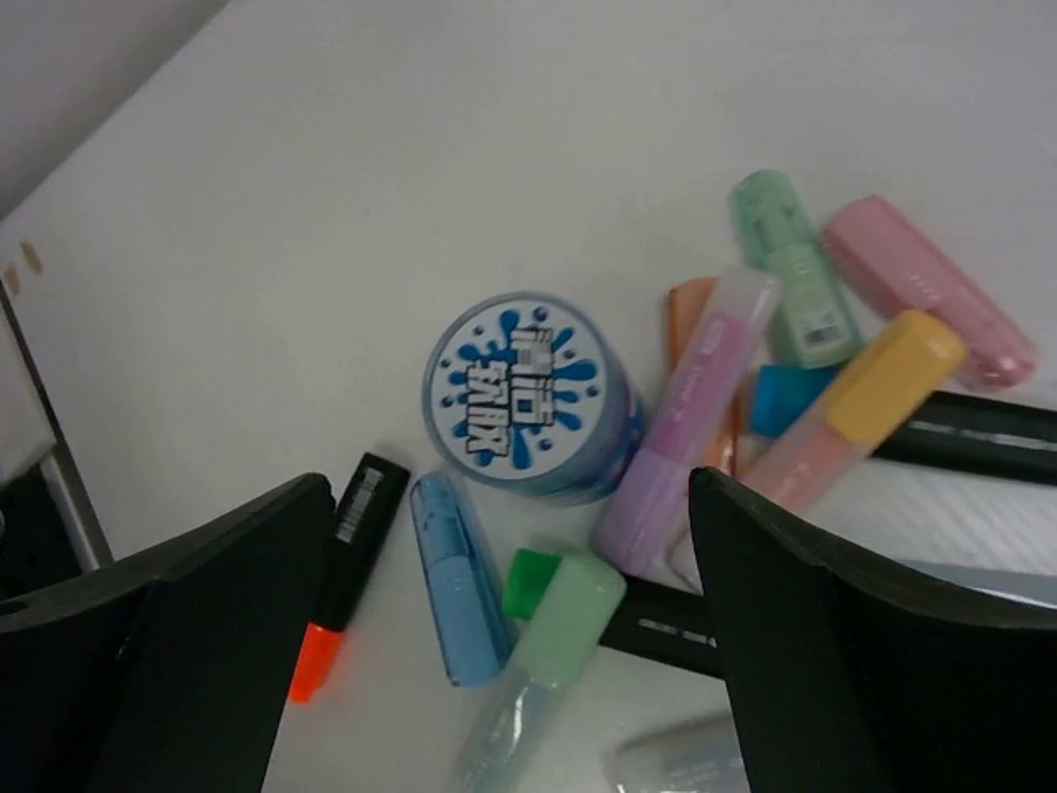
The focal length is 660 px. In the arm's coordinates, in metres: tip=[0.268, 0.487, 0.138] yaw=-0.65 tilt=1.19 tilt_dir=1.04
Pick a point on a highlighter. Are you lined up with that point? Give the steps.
Highlighter: pixel (633, 529)
Spot straight below the gripper: (595, 530)
Gap right in the image ≈ 0.014 m
Gap up in the image ≈ -0.001 m
Image right, in the arm's axes = (cos(yaw), sin(yaw)) = (cos(-0.65), sin(-0.65)) = (0.796, -0.605)
Image up, in the arm's axes = (-sin(yaw), cos(yaw)) = (0.605, 0.796)
Move = gap right × image right + gap up × image up = 0.014 × (0.796, -0.605) + (-0.001) × (0.605, 0.796) = (0.011, -0.009) m
Goal = tip + move = (0.268, 0.487) + (0.011, -0.009) = (0.279, 0.478) m
Length of the move = √(0.011² + (-0.009)²) = 0.014 m
Lined up (within 0.02 m)? 0.014 < 0.02, so yes
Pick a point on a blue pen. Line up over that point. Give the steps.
Blue pen: pixel (474, 631)
Spot straight below the gripper: (595, 530)
Gap right in the image ≈ -0.050 m
Gap up in the image ≈ -0.035 m
Image right, in the arm's axes = (cos(yaw), sin(yaw)) = (cos(-0.65), sin(-0.65)) = (0.796, -0.605)
Image up, in the arm's axes = (-sin(yaw), cos(yaw)) = (0.605, 0.796)
Move = gap right × image right + gap up × image up = -0.050 × (0.796, -0.605) + (-0.035) × (0.605, 0.796) = (-0.061, 0.002) m
Goal = tip + move = (0.268, 0.487) + (-0.061, 0.002) = (0.207, 0.489) m
Length of the move = √((-0.061)² + 0.002²) = 0.061 m
Lined up before the move (within 0.02 m)? 0.061 ≥ 0.02, so no
